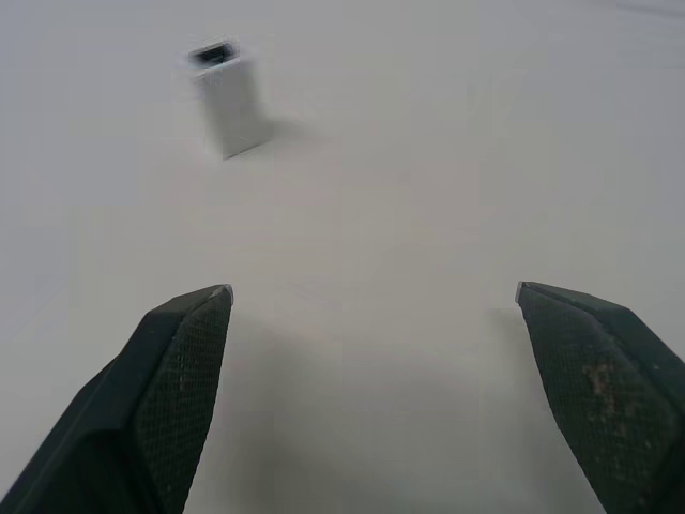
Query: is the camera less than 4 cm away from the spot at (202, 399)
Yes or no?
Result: No
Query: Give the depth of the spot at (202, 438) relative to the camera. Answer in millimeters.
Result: About 78 mm.
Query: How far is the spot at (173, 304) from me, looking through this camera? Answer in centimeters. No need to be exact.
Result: The depth is 8 cm.
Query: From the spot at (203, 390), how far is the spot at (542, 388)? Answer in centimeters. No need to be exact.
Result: Approximately 7 cm.
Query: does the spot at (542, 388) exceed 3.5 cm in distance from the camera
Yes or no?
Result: Yes
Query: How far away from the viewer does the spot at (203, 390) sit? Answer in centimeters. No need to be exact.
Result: Its depth is about 8 cm.
